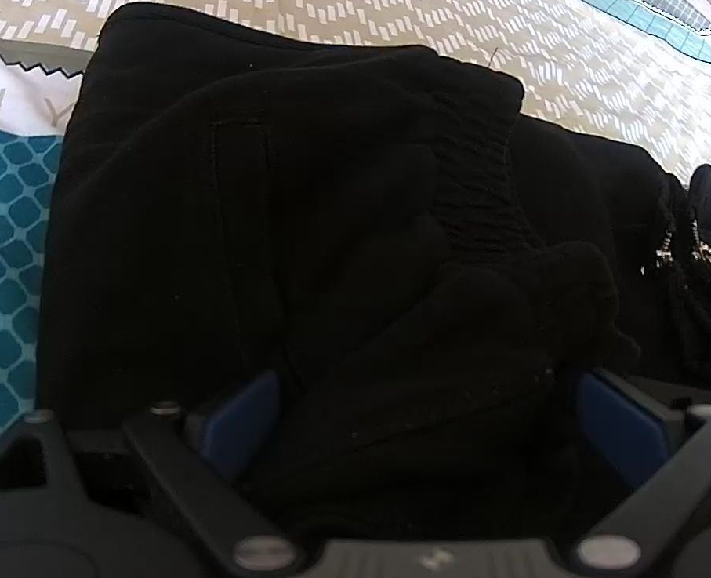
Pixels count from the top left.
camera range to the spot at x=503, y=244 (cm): 19.7
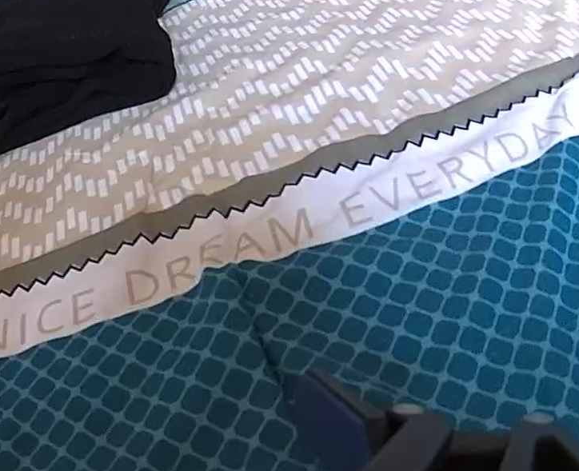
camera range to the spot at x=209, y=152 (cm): 32.9
